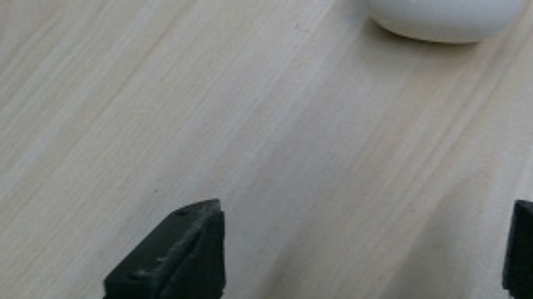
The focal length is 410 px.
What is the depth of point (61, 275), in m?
0.132
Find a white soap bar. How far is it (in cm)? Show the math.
Position in the image: (444, 2)
Edges: (368, 7), (520, 7)
Span in pixels = 520 − 368 = 152 px
True span ≈ 4.7 cm
Distance from the camera = focal length × true span / span in pixels = 410 × 4.7 / 152 = 12.7 cm
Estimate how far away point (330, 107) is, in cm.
14.4
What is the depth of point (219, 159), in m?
0.140
